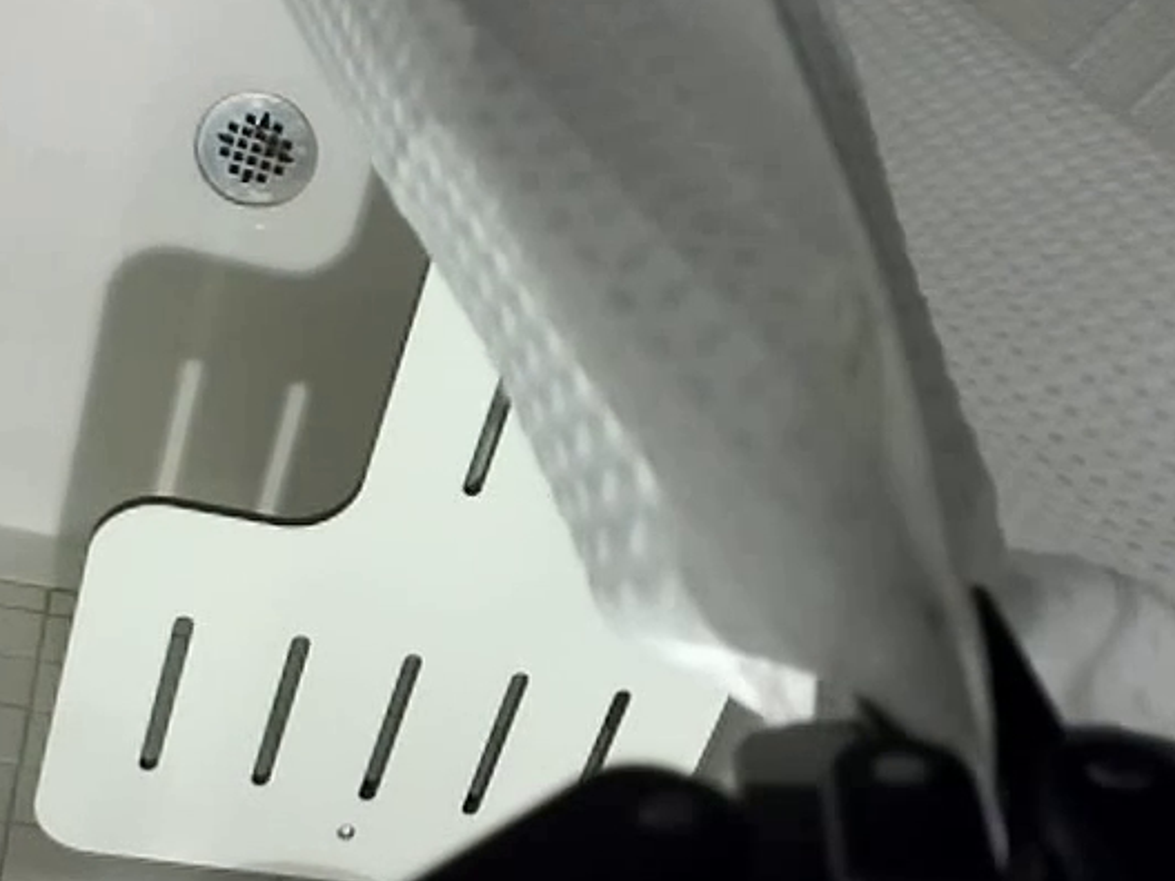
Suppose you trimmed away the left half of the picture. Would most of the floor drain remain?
No
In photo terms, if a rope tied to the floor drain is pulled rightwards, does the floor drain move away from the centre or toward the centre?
Toward the centre
